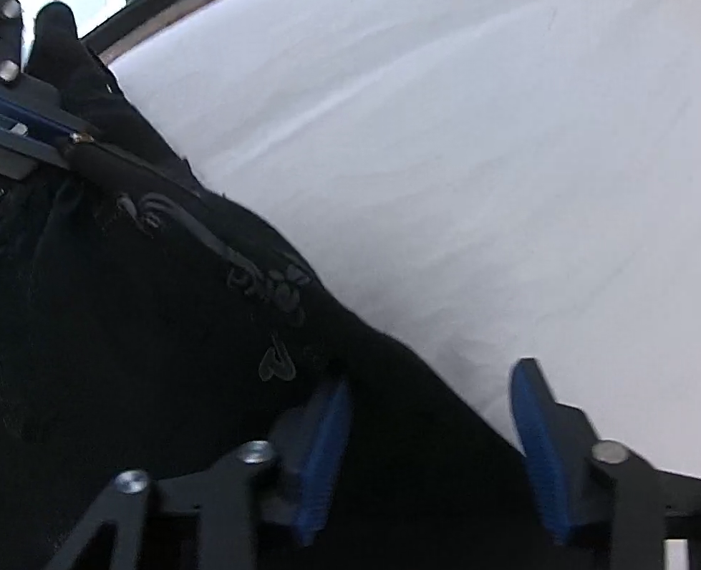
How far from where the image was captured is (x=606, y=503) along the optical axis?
0.204 feet

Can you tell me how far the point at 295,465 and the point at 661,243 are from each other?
175 mm

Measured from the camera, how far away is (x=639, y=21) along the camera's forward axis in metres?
0.19

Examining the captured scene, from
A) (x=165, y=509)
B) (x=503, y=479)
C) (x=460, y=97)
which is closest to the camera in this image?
(x=165, y=509)

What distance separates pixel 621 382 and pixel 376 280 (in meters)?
0.11

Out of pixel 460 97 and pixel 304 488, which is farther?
pixel 460 97

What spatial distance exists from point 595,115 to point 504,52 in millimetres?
56

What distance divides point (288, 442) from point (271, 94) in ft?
0.55

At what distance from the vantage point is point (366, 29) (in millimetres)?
201

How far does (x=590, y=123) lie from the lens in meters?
0.18

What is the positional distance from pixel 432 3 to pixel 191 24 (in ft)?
0.47

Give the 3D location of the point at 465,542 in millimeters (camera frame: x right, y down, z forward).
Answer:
(36, 91, 133)

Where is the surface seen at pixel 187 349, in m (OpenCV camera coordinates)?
(-0.063, 0.025, 0.162)

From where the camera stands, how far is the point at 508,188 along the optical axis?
173 mm

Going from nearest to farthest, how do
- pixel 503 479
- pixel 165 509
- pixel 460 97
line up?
pixel 165 509, pixel 503 479, pixel 460 97

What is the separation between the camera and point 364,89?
19.1 cm

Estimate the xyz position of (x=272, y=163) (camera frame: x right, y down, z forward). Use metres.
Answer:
(-0.035, -0.052, 0.187)

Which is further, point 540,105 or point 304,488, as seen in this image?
point 540,105

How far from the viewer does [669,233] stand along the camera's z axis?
160mm

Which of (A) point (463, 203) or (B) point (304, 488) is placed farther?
(A) point (463, 203)

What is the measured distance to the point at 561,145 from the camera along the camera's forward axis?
17.5 cm

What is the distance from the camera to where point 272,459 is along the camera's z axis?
0.262 feet

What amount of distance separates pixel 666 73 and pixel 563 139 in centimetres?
9.5
